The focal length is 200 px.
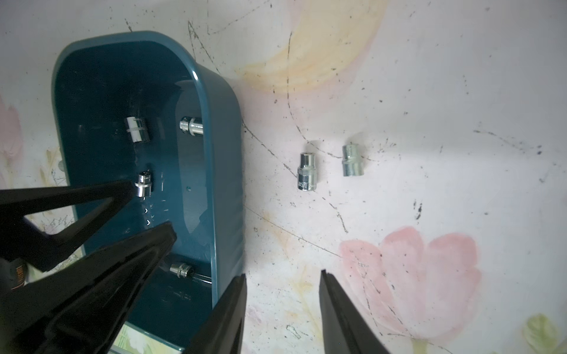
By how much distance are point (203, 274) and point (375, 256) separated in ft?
0.641

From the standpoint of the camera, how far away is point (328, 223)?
183mm

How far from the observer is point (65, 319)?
0.316 ft

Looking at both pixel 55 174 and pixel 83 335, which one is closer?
pixel 83 335

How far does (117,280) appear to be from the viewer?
4.63 inches

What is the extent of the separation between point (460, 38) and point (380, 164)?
0.090 meters

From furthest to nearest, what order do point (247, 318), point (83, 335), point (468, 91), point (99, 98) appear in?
point (247, 318), point (99, 98), point (468, 91), point (83, 335)

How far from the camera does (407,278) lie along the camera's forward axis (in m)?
0.170

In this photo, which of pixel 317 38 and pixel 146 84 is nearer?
pixel 317 38

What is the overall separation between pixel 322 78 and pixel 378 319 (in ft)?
0.685

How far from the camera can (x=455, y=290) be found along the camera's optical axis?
0.523 feet

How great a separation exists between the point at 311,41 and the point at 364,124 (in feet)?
0.244

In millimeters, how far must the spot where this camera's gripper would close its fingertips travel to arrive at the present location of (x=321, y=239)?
101

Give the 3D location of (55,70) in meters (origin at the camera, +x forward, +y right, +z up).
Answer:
(0.164, -0.186, 0.080)

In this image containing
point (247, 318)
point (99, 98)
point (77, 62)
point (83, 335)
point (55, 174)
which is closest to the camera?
point (83, 335)

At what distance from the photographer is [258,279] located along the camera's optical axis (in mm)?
222

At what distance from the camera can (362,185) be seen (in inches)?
6.56

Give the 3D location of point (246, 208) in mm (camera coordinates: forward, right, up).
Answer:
(209, -36, -35)

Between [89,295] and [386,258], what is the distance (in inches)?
8.01

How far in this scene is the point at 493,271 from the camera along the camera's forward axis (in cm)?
14.8

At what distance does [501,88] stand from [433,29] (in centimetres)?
5.6

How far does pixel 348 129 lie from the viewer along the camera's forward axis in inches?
6.36

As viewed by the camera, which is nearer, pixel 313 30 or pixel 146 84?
pixel 313 30

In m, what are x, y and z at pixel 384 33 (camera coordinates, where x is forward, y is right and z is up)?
(0.142, 0.074, 0.093)

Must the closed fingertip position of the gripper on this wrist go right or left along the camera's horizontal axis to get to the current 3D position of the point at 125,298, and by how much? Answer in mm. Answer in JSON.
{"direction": "left", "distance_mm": 95}

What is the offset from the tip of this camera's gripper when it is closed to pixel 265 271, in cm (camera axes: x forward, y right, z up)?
(12.2, -1.6, -5.0)

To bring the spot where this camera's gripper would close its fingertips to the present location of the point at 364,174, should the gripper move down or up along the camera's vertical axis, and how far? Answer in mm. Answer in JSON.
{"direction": "up", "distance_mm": 50}
